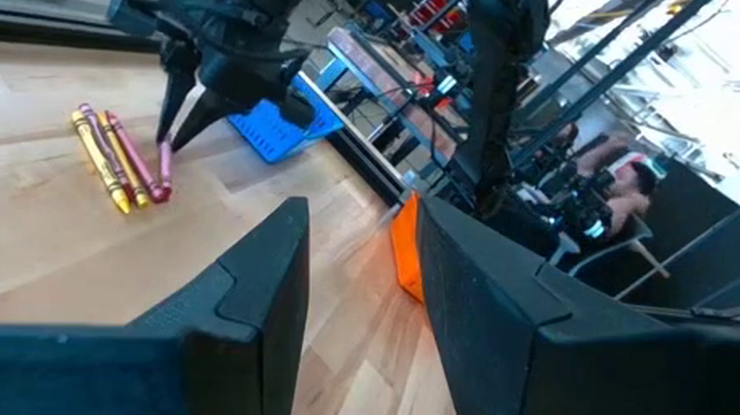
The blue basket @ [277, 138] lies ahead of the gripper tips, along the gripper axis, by 16.7 inches.
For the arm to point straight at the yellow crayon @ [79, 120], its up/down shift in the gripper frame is 2.6 inches down.
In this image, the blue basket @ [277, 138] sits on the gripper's left.
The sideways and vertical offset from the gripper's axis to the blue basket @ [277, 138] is 2.3 inches left and 5.4 inches down.
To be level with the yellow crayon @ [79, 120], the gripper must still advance 10.5 inches.
